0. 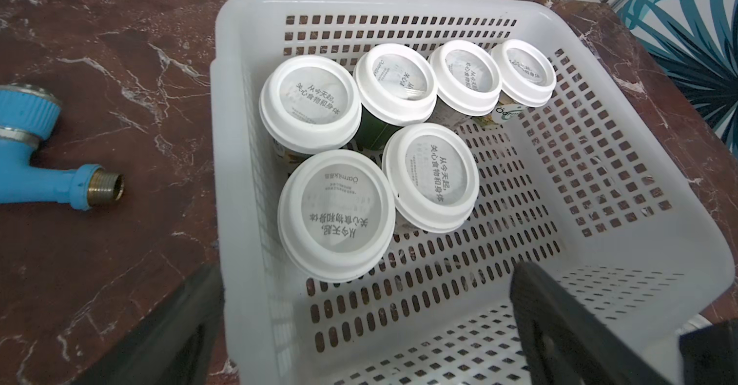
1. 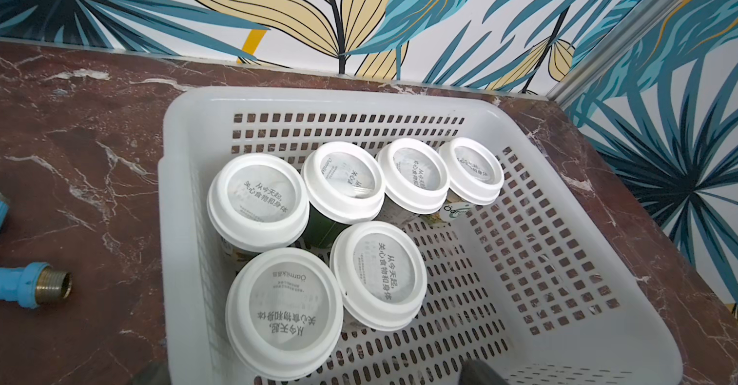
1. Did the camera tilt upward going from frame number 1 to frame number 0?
no
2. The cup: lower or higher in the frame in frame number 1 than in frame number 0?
lower
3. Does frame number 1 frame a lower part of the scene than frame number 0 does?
no
